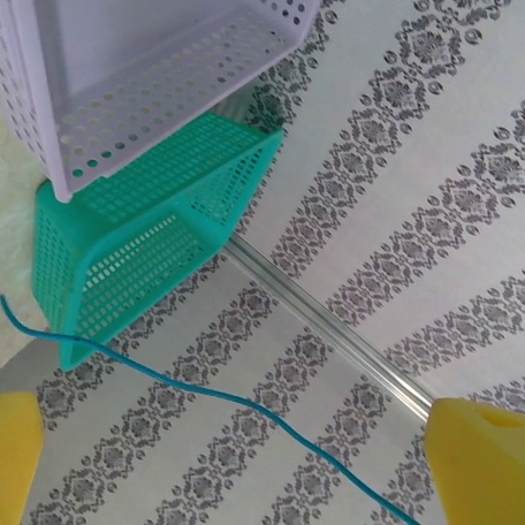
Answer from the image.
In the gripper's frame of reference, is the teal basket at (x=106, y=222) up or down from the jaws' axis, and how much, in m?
down 0.083m
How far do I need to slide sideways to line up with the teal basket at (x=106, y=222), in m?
left 0.115m
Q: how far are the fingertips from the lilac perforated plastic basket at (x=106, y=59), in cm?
approximately 37.5cm
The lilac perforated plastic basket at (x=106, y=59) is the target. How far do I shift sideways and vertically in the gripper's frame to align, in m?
left 0.111m / up 0.051m
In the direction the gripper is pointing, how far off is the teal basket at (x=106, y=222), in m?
approximately 0.307m
